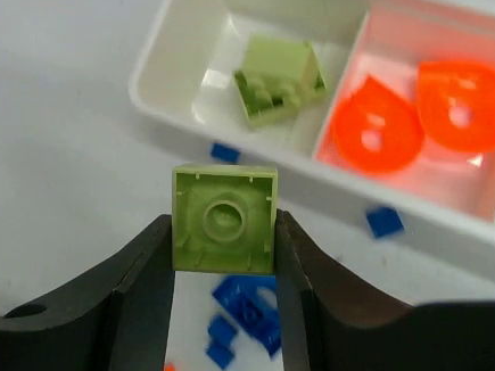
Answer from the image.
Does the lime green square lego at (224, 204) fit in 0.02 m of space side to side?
No.

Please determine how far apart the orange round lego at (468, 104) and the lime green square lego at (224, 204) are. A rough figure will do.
0.15 m.

